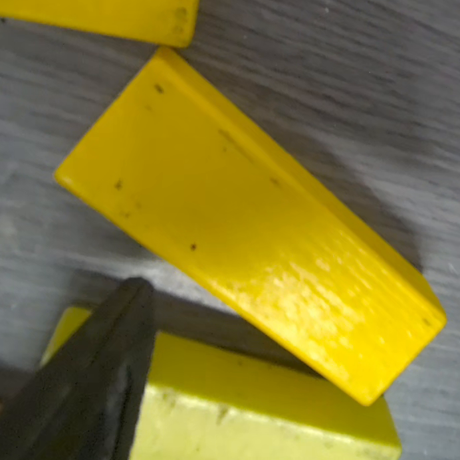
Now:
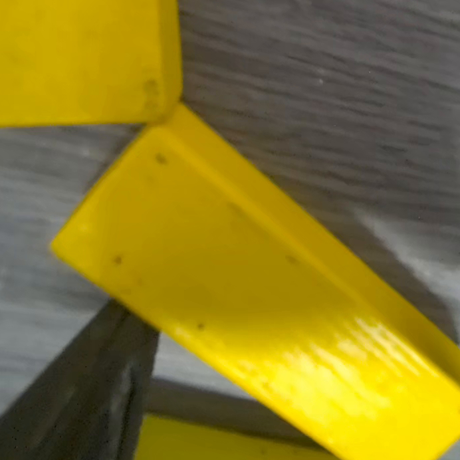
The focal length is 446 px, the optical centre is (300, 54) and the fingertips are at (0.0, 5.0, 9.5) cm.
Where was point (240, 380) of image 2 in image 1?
[226, 298]
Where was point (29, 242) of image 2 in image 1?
[39, 137]
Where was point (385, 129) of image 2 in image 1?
[377, 60]
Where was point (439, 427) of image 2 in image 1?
[406, 337]
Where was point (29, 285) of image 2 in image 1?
[32, 182]
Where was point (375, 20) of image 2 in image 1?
out of view
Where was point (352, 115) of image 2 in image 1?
[350, 44]
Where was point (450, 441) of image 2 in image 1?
[416, 350]
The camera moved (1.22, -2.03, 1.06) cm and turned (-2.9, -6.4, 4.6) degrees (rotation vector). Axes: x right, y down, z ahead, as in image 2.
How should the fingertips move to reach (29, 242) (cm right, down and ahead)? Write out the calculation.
Same point in image 1: (39, 137)
Lens distortion: small
With the camera's turn undone = (39, 137) rotated by (2.9, 6.4, -4.6) degrees = (110, 127)
Shift in y = 127 - 242 = -115 px
Pixels from centre = 127 - 54 = 73 px
Depth = (focal length * move down - pixels from centre * move ahead) / shift = (446 * (-2.03) - 73 * 1.06) / (-115) = (-905.38 - 77.38) / (-115) = -982.76 / (-115) = 8.5 cm
Right of the camera: about -5.2 cm
Down from the camera: about 3.4 cm
From the fingertips = (right, down, depth) - fingertips = (-5.2, 3.4, 8.5) - (0.0, 5.0, 9.5) = (-5.2, -1.6, -1.0) cm
Is that point where the fingertips would close? no
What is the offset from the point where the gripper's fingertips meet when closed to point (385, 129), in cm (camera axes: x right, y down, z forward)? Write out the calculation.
Same point in image 1: (377, 60)
Lens distortion: small
With the camera's turn undone = (377, 60) rotated by (2.9, 6.4, -4.6) degrees = (429, 29)
Shift in y = 29 - 129 = -100 px
Pixels from centre = 29 - 54 = -25 px
Depth = (focal length * move down - pixels from centre * move ahead) / shift = (446 * (-2.03) - (-25) * 1.06) / (-100) = (-905.38 - (-26.5)) / (-100) = -878.88 / (-100) = 8.8 cm
Right of the camera = (x - centre x) * depth / focal length = (385 - 300) * 8.8 / 446 = 1.7 cm
Down from the camera = (y - centre y) * depth / focal length = (129 - 54) * 8.8 / 446 = 1.5 cm
From the fingertips = (right, down, depth) - fingertips = (1.7, 1.5, 8.8) - (0.0, 5.0, 9.5) = (1.7, -3.5, -0.7) cm
Is that point where the fingertips would close? no
